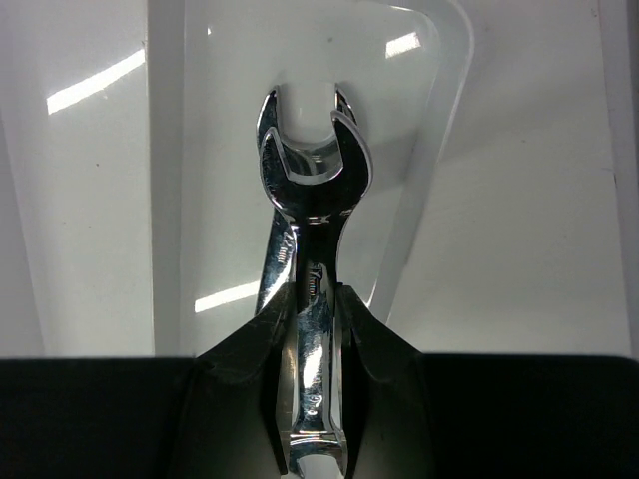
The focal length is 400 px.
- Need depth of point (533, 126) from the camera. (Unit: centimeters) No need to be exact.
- Approx. 16 centimeters
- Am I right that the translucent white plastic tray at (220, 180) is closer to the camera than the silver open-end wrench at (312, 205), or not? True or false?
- False
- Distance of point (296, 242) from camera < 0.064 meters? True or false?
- False
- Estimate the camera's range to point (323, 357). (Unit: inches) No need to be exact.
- Approx. 6 inches
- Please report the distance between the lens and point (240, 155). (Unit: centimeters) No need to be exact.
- Approx. 17 centimeters
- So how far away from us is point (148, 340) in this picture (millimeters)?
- Approx. 219 millimeters
